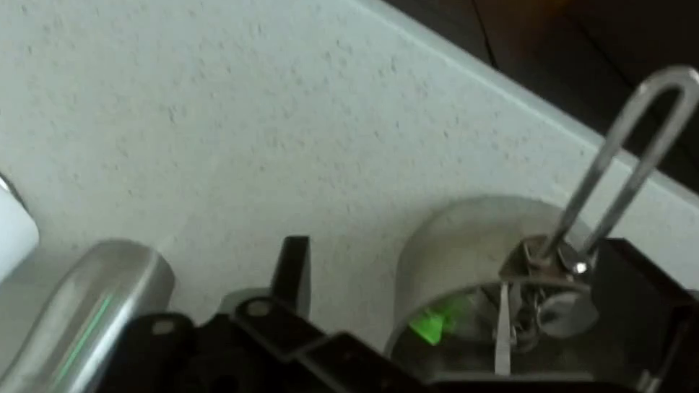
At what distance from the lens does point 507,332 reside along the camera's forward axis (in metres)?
0.426

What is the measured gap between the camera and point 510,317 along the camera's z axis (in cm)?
42.8

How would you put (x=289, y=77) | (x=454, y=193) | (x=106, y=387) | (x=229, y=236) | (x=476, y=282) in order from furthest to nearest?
1. (x=229, y=236)
2. (x=454, y=193)
3. (x=289, y=77)
4. (x=476, y=282)
5. (x=106, y=387)

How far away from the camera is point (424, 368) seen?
427 millimetres

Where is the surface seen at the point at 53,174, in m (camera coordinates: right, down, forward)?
(-0.233, -0.017, 0.417)

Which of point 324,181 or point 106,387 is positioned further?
point 324,181

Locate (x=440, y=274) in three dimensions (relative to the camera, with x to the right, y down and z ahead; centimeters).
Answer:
(5.7, 4.9, 33.3)

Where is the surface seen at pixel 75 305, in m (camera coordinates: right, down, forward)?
(-0.206, 0.082, 0.398)

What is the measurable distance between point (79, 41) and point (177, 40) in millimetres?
68

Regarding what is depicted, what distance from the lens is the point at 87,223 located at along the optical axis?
1.460ft

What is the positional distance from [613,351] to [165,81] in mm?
380

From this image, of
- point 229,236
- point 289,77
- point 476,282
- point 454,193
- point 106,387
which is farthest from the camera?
point 229,236

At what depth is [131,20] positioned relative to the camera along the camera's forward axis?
338 mm

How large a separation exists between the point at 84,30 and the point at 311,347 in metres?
0.330

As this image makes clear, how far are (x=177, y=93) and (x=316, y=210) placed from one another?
13.4 centimetres

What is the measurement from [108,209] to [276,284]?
1.168 ft

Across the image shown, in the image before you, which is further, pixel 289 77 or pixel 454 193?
pixel 454 193

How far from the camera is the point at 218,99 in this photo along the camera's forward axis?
0.366 metres

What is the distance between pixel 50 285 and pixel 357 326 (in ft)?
0.944

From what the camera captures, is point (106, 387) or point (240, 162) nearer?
point (106, 387)

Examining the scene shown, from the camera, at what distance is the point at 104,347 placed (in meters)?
0.394

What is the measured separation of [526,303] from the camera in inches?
16.34

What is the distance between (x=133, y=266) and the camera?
439mm
